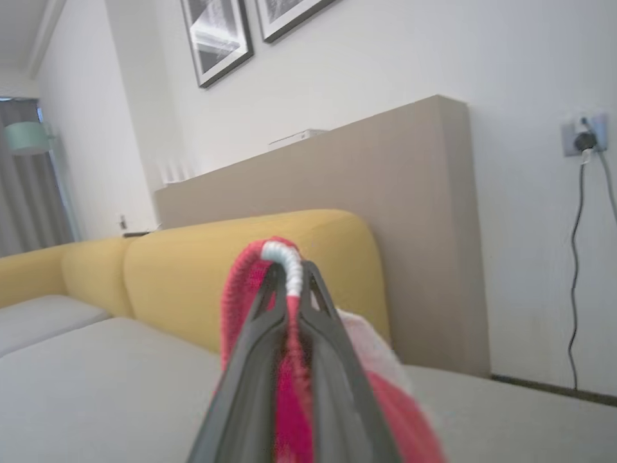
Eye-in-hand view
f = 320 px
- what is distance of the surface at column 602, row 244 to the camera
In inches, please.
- Around 30.9 inches.
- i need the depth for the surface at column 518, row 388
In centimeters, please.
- It's roughly 49.7 centimeters from the lens.
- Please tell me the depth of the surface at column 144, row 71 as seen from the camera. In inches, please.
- Close to 68.6 inches.
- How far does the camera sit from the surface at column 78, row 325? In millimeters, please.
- Around 1274 millimeters.
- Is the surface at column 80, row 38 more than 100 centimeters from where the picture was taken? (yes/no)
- Yes.
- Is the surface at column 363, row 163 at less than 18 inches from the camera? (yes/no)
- No.
